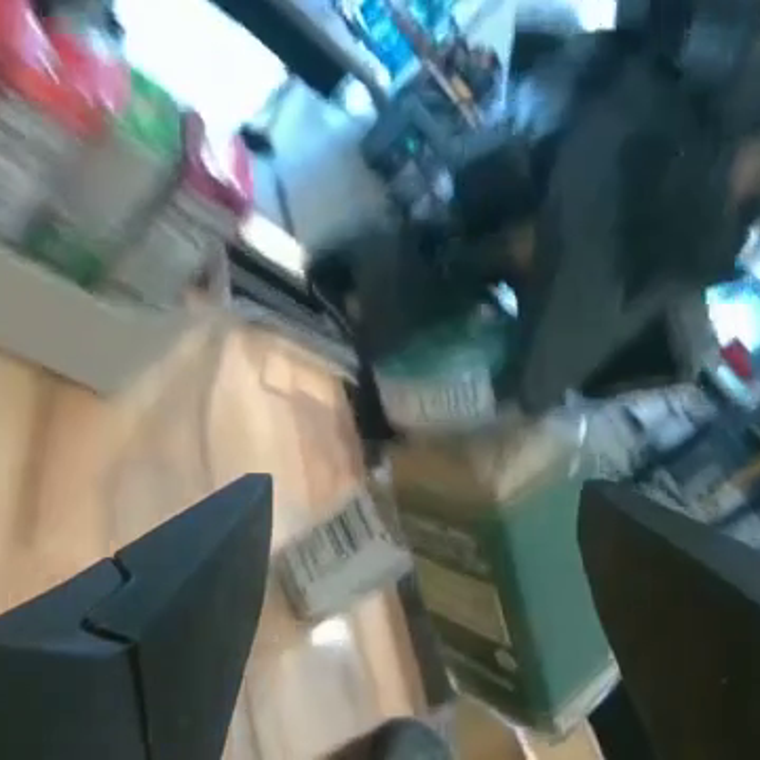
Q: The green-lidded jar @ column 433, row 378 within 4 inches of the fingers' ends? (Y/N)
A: Y.
